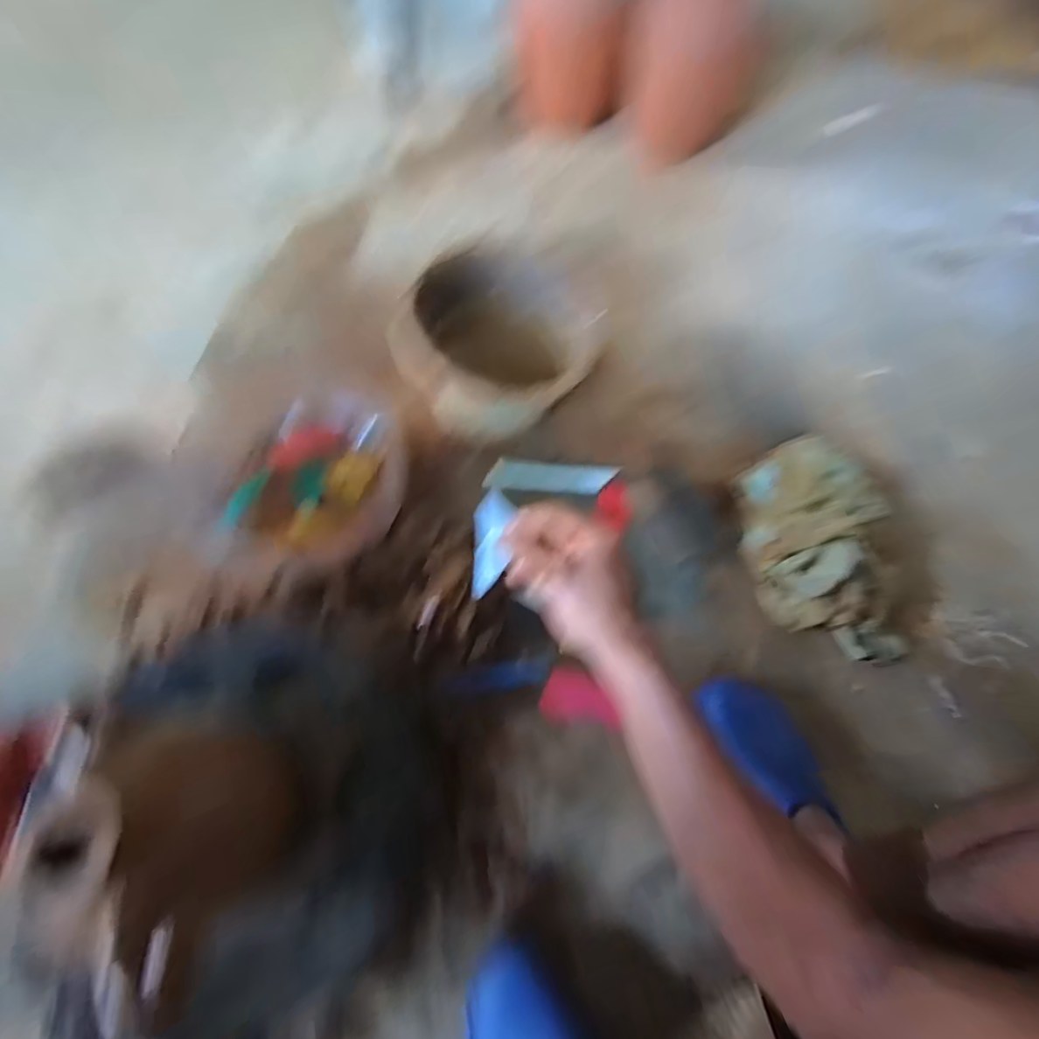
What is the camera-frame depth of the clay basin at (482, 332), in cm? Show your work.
Edge pixels: (441, 430), (582, 289)
Real size across the view ≈ 27.6 cm
Size in the image = sqrt((582 - 441)^2 + (430 - 289)^2) = 199 px
Focal length ≈ 500 px
Depth = focal length * real size / size in the image = 500 * 27.6 / 199 = 69.3 cm
